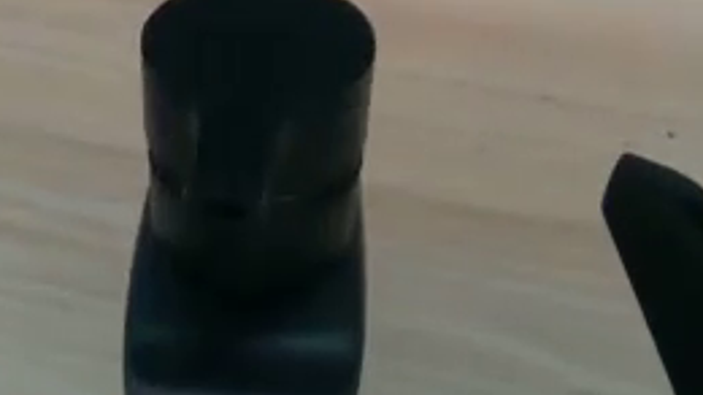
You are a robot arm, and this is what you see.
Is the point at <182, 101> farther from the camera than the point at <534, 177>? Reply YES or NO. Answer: NO.
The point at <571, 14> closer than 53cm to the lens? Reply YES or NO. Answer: YES.
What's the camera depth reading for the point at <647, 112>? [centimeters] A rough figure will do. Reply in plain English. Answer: It's roughly 34cm from the lens.
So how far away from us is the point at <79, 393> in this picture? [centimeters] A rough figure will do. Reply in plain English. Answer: Depth: 23cm.
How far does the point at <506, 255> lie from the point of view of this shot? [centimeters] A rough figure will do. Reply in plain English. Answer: Looks like 29cm.
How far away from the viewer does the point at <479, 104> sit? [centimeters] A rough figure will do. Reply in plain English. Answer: About 34cm from the camera.
